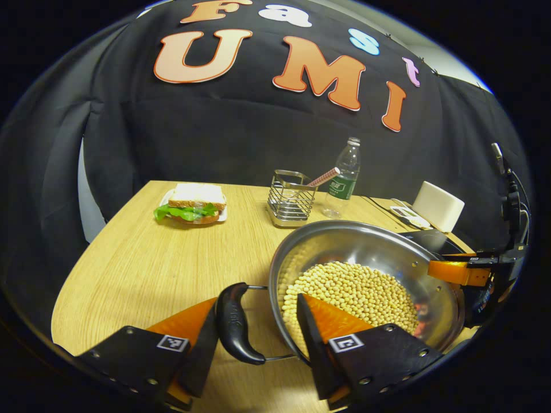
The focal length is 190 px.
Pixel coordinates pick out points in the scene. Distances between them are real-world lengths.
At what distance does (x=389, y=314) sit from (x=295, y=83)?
2.347 feet

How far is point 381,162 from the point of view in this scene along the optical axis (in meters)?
0.746

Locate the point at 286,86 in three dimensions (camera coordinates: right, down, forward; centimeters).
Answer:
(5.1, -45.6, 49.5)

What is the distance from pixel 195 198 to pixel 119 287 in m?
0.208

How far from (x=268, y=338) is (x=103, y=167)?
69.3 cm

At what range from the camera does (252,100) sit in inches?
19.68

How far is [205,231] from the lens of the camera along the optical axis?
0.963 ft

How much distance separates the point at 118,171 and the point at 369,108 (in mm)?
1017

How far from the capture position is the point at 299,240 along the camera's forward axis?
21.3 centimetres

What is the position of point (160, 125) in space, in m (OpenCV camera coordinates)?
(-0.368, -0.308, 0.460)

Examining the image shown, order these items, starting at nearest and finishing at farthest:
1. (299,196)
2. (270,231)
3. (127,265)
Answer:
(127,265)
(270,231)
(299,196)

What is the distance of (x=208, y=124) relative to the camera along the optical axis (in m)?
0.508

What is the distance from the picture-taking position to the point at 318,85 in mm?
510

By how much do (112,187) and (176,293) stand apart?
1.901 ft

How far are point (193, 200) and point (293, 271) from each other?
205mm

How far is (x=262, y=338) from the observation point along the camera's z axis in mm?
139

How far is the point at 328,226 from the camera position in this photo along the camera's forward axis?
0.817ft

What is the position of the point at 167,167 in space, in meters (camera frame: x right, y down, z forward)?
(-0.372, -0.158, 0.544)

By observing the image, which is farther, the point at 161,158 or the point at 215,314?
the point at 161,158

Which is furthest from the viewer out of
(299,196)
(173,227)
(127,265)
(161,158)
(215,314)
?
(161,158)

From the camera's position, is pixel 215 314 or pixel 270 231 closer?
pixel 215 314

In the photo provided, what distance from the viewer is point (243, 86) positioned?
0.466 meters

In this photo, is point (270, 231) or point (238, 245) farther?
point (270, 231)
